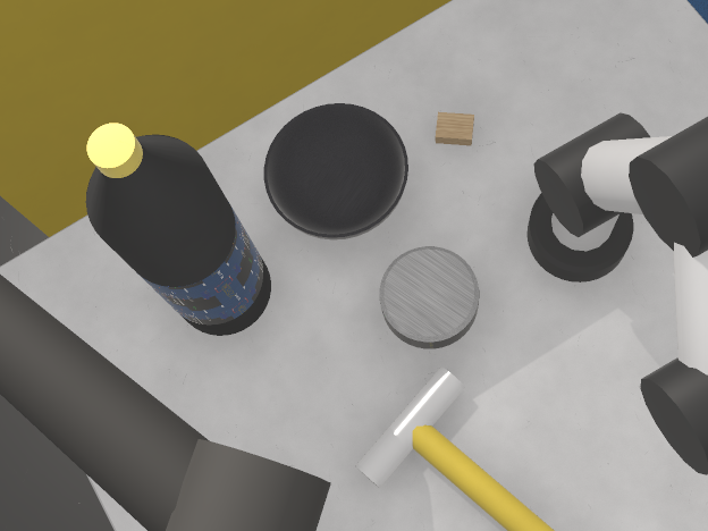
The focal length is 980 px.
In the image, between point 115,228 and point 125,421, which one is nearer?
point 125,421

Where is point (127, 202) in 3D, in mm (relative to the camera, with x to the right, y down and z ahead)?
(-144, -40, 625)

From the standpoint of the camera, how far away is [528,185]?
0.893 meters

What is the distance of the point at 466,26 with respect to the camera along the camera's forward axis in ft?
3.111

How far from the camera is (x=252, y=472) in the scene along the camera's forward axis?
364 millimetres

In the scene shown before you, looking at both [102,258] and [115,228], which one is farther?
[102,258]

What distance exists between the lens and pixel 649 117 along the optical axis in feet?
2.960

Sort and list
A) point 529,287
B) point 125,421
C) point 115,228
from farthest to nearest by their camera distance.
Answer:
point 529,287, point 115,228, point 125,421

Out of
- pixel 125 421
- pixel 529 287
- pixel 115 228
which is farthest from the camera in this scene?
pixel 529 287

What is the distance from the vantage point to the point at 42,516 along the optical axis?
175.8 centimetres

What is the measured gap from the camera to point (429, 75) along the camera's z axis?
936 mm

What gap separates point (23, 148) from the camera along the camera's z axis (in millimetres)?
1173

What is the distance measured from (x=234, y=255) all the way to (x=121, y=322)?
0.195 meters

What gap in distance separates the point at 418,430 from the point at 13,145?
2.088 feet

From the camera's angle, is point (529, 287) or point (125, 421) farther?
point (529, 287)

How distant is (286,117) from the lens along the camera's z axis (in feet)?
3.074

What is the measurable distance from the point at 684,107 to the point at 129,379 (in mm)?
645

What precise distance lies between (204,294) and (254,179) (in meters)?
0.193

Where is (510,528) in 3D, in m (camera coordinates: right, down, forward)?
(0.125, 0.210, 0.786)

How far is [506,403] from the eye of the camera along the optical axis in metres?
0.836

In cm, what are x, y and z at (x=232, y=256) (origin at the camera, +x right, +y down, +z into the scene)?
(-9.2, -0.6, 74.3)

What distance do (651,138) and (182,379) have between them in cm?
45.5

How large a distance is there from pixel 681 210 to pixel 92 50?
752 mm
